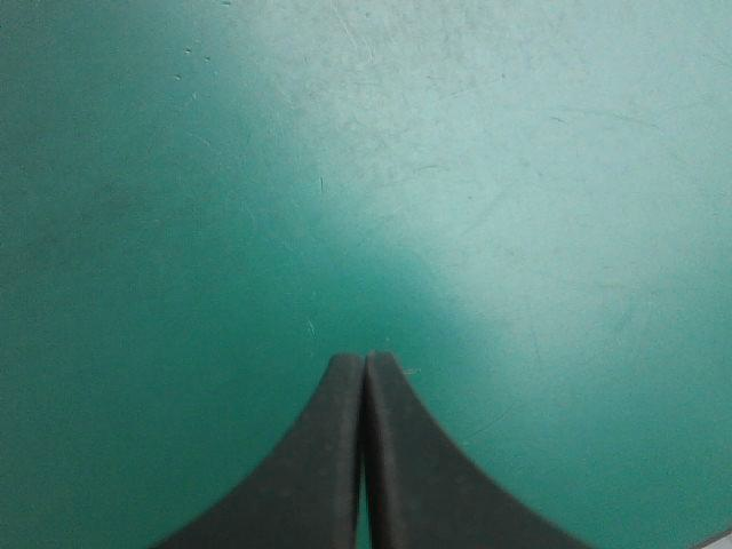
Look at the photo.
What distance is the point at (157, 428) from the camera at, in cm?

Its depth is about 26.1 cm.

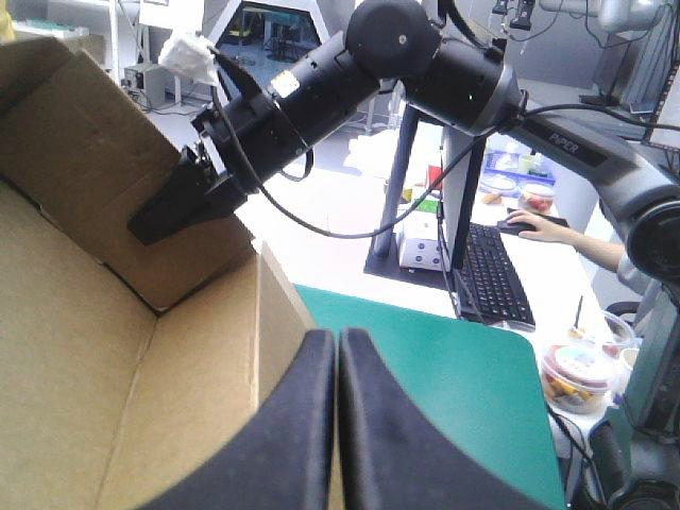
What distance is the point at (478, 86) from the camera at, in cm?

Its depth is about 36.5 cm.

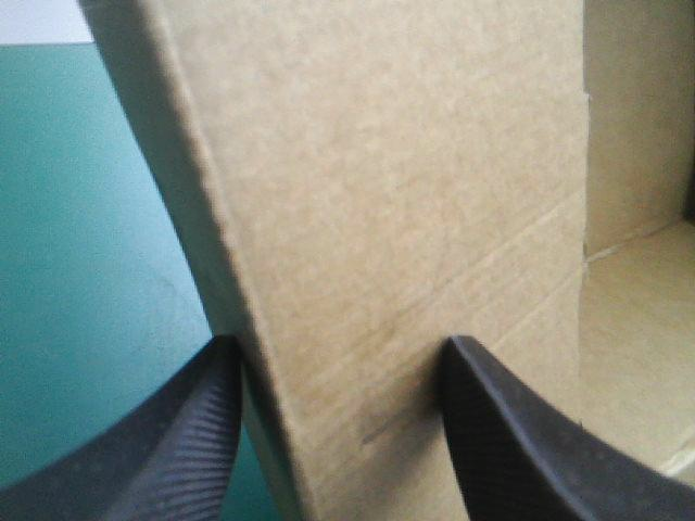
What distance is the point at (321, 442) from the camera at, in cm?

Its depth is about 10.3 cm.

